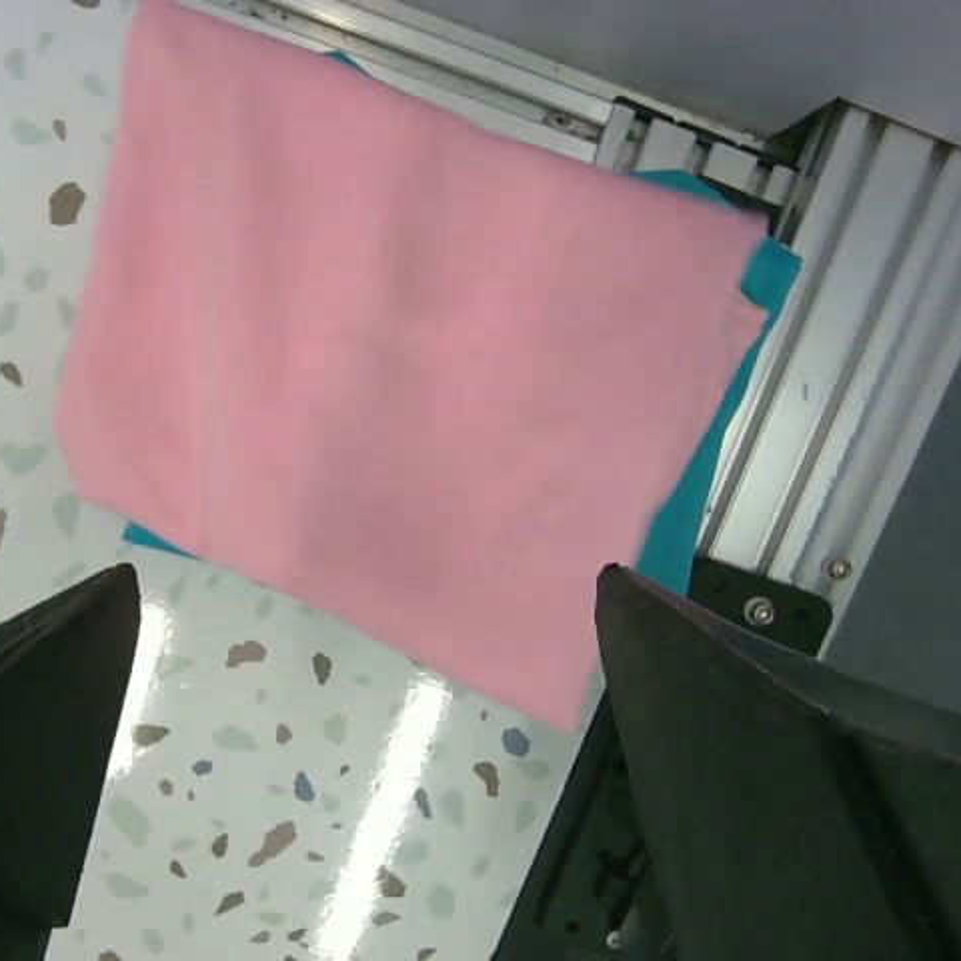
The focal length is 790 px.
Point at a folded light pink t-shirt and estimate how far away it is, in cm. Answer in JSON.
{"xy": [377, 341], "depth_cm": 29.0}
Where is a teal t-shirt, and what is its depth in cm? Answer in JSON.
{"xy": [707, 471], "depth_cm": 32.6}
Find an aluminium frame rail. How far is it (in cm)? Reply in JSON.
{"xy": [839, 383], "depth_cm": 34.3}
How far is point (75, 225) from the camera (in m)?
0.336
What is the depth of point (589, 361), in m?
0.279
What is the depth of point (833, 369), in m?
0.342
